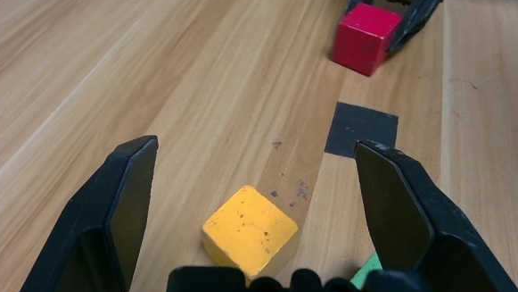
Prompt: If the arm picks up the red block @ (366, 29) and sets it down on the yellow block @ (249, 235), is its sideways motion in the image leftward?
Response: yes

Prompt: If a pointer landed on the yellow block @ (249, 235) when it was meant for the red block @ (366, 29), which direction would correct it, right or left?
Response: right

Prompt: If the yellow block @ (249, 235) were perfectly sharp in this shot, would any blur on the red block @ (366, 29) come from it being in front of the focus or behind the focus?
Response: behind the focus

